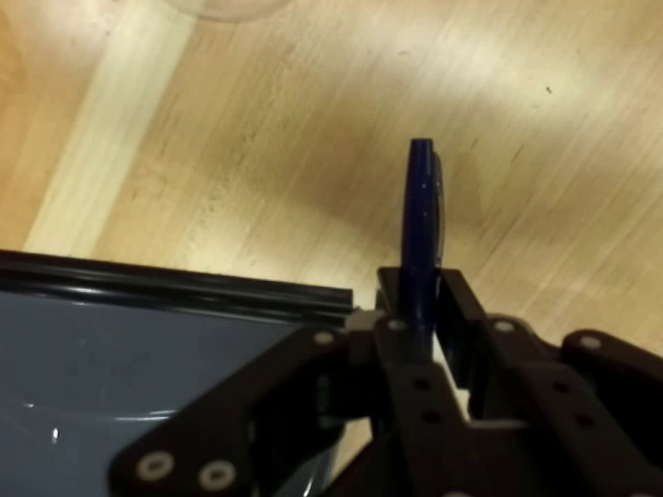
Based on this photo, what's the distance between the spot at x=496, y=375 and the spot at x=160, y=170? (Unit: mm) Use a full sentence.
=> Between the spot at x=496, y=375 and the spot at x=160, y=170, the distance is 147 mm.
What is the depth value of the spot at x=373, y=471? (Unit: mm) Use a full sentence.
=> The depth of the spot at x=373, y=471 is 83 mm.
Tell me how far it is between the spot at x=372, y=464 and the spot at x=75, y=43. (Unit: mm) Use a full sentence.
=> Going straight from the spot at x=372, y=464 to the spot at x=75, y=43 covers 185 mm.
